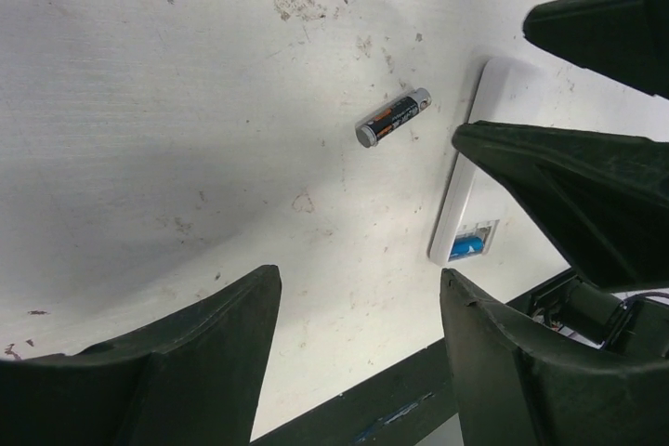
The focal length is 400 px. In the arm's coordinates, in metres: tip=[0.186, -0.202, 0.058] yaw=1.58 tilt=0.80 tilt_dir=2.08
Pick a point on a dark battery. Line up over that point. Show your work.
Dark battery: pixel (396, 115)
Spot straight below the gripper: (286, 222)
Error right in the picture ≈ 0.059 m
Error up in the picture ≈ 0.039 m
Picture right, in the arm's axes = (cos(yaw), sin(yaw)) = (cos(1.58), sin(1.58)) = (-0.009, 1.000)
Picture up, in the arm's axes = (-sin(yaw), cos(yaw)) = (-1.000, -0.009)
Move = error right × picture right + error up × picture up = 0.059 × (-0.009, 1.000) + 0.039 × (-1.000, -0.009) = (-0.040, 0.059) m
Goal = tip + move = (0.186, -0.202) + (-0.040, 0.059) = (0.146, -0.143) m
Distance to move = √((-0.040)² + 0.059²) = 0.071 m
Lined up before the move (within 0.02 m)? 0.071 ≥ 0.02, so no
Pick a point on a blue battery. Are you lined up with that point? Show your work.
Blue battery: pixel (469, 245)
Spot straight below the gripper: (286, 222)
Error right in the picture ≈ 0.128 m
Error up in the picture ≈ -0.061 m
Picture right, in the arm's axes = (cos(yaw), sin(yaw)) = (cos(1.58), sin(1.58)) = (-0.009, 1.000)
Picture up, in the arm's axes = (-sin(yaw), cos(yaw)) = (-1.000, -0.009)
Move = error right × picture right + error up × picture up = 0.128 × (-0.009, 1.000) + (-0.061) × (-1.000, -0.009) = (0.060, 0.129) m
Goal = tip + move = (0.186, -0.202) + (0.060, 0.129) = (0.246, -0.073) m
Distance to move = √(0.060² + 0.129²) = 0.142 m
Lined up (within 0.02 m)? 0.142 ≥ 0.02, so no
